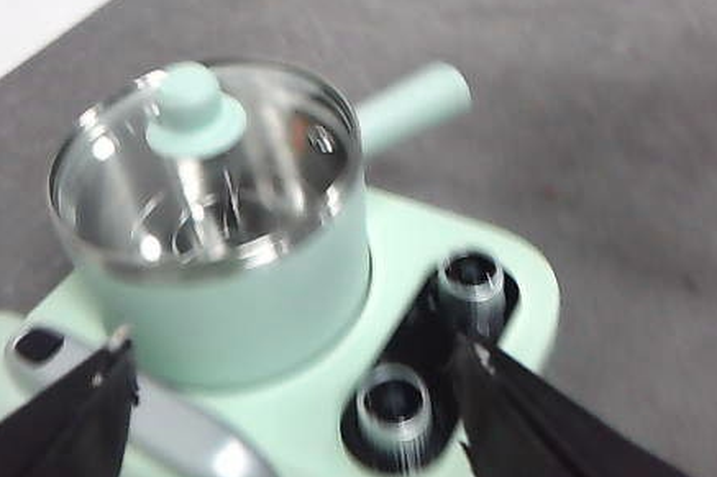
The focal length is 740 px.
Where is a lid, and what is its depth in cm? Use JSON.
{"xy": [214, 163], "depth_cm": 36.8}
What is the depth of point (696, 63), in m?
0.596
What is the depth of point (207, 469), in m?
0.273
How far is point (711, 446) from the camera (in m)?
0.369
